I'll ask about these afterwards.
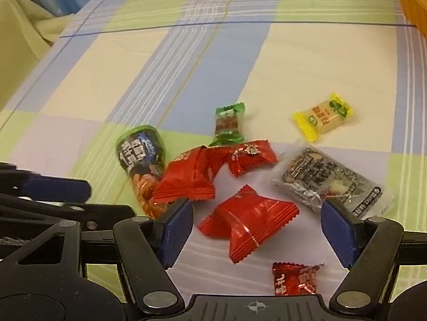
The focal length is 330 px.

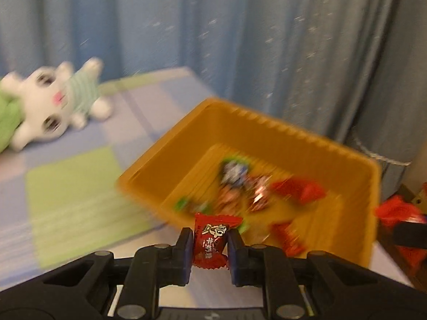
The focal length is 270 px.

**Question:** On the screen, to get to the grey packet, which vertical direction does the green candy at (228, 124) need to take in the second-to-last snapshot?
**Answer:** down

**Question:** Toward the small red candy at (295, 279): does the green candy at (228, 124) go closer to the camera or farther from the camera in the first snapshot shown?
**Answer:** closer

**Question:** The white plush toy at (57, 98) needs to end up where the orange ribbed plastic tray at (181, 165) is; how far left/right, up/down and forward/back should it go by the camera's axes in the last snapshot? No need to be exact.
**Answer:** right 21 centimetres; down 11 centimetres; back 2 centimetres

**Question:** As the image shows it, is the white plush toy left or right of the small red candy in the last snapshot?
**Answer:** left

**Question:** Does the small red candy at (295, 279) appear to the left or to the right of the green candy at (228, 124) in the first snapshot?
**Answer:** right

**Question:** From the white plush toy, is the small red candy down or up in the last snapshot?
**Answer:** down

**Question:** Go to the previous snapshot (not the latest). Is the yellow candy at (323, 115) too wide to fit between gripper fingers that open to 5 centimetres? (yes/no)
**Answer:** no

